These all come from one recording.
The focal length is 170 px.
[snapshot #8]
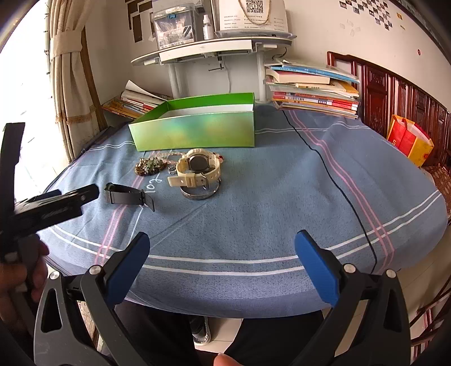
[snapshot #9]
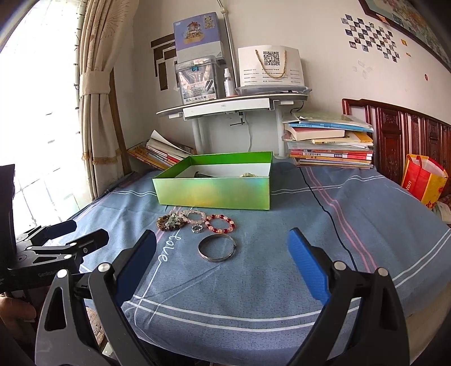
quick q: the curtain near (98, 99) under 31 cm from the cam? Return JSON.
{"estimate": false}

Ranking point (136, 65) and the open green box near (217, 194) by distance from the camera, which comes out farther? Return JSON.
{"estimate": "point (136, 65)"}

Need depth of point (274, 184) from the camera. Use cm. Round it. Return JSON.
{"estimate_cm": 46}

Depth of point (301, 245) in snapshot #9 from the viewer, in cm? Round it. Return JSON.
{"estimate_cm": 9}

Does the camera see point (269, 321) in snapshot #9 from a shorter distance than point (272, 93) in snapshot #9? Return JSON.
{"estimate": true}

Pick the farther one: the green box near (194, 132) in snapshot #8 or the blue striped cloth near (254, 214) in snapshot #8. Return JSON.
{"estimate": "green box"}

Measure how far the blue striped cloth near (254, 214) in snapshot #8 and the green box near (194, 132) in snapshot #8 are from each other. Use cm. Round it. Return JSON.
{"estimate_cm": 21}

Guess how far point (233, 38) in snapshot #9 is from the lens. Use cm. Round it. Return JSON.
{"estimate_cm": 57}

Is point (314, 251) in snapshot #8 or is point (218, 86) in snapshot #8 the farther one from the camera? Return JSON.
{"estimate": "point (218, 86) in snapshot #8"}

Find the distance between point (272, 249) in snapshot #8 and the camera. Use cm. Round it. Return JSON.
{"estimate_cm": 16}

